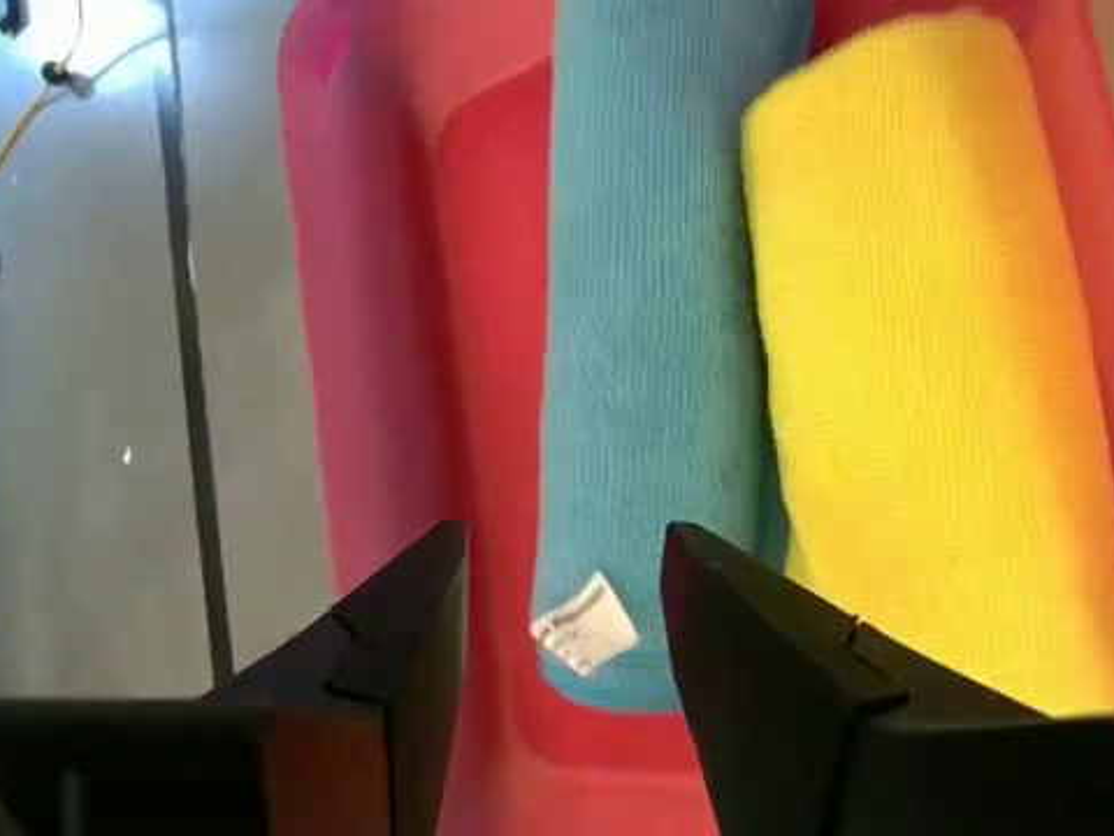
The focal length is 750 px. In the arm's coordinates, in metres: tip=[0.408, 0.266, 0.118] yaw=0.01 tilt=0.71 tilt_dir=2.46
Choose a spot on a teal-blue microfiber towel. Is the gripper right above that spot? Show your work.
Teal-blue microfiber towel: pixel (655, 442)
Spot straight below the gripper: (757, 525)
Offset right in the picture: about -0.020 m
Offset up in the picture: about 0.021 m
Picture right, in the arm's axes = (cos(yaw), sin(yaw)) = (cos(0.01), sin(0.01)) = (1.000, 0.010)
Picture up, in the arm's axes = (-sin(yaw), cos(yaw)) = (-0.010, 1.000)
Move = offset right * picture right + offset up * picture up = -0.020 * (1.000, 0.010) + 0.021 * (-0.010, 1.000) = (-0.020, 0.021) m
New position = tip + move = (0.408, 0.266) + (-0.020, 0.021) = (0.388, 0.287) m
Distance to move = sqrt((-0.020)^2 + 0.021^2) = 0.029 m
Lined up (within 0.02 m)? 0.029 >= 0.02, so no
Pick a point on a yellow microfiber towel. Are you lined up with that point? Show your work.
Yellow microfiber towel: pixel (934, 405)
Spot straight below the gripper: (757, 525)
Offset right in the picture: about 0.042 m
Offset up in the picture: about 0.026 m
Picture right, in the arm's axes = (cos(yaw), sin(yaw)) = (cos(0.01), sin(0.01)) = (1.000, 0.010)
Picture up, in the arm's axes = (-sin(yaw), cos(yaw)) = (-0.010, 1.000)
Move = offset right * picture right + offset up * picture up = 0.042 * (1.000, 0.010) + 0.026 * (-0.010, 1.000) = (0.042, 0.026) m
New position = tip + move = (0.408, 0.266) + (0.042, 0.026) = (0.450, 0.292) m
Distance to move = sqrt(0.042^2 + 0.026^2) = 0.049 m
Lined up (within 0.02 m)? 0.049 >= 0.02, so no
